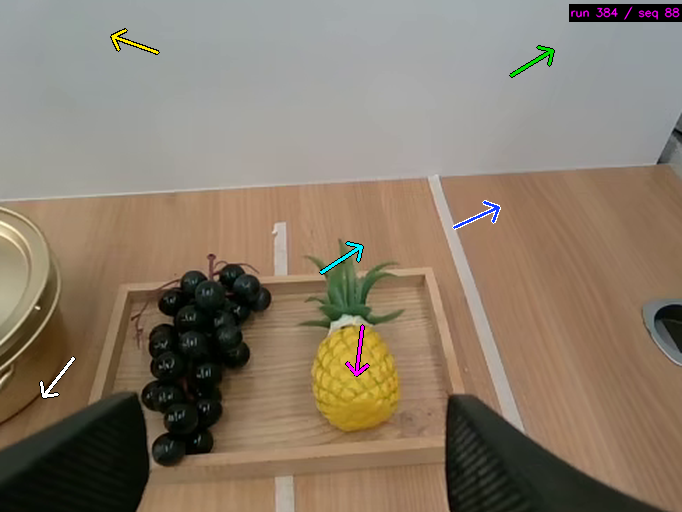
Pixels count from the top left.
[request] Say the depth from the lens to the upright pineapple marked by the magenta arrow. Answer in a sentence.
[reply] As far as I can tell, the upright pineapple marked by the magenta arrow is 33.6 cm from the camera.
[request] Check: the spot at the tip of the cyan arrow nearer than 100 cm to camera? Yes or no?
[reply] yes
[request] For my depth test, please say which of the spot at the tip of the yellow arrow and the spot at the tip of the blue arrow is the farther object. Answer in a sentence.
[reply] Of the spot at the tip of the yellow arrow and the spot at the tip of the blue arrow, the one farther from the camera is the spot at the tip of the blue arrow.
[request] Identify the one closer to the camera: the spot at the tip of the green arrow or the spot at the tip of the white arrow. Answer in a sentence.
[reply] Comparing the spot at the tip of the green arrow with the spot at the tip of the white arrow, the nearer to the camera is the spot at the tip of the white arrow.
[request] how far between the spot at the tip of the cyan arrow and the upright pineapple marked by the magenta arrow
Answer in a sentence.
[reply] In the real scene, the spot at the tip of the cyan arrow and the upright pineapple marked by the magenta arrow are separated by 19.2 cm, point to point.
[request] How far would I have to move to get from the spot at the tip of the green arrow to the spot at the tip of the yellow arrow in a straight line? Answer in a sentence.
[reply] The estimated distance from the spot at the tip of the yellow arrow to the spot at the tip of the green arrow is 38.2 cm.
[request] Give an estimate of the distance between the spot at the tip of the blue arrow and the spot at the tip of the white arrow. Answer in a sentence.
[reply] distance from the spot at the tip of the blue arrow to the spot at the tip of the white arrow is roughly 43.5 cm
